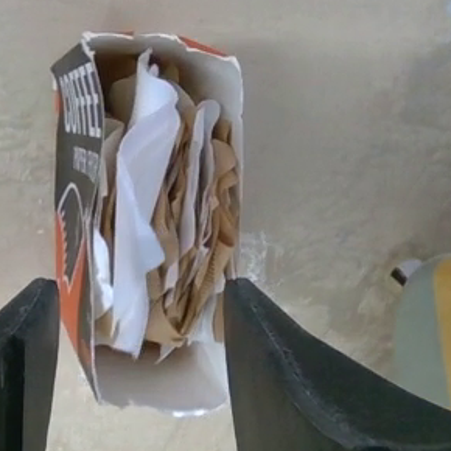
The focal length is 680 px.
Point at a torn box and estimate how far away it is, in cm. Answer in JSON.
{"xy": [151, 89], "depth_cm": 22.2}
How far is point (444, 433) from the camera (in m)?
0.071
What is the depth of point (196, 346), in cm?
25.5
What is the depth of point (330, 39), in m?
0.371
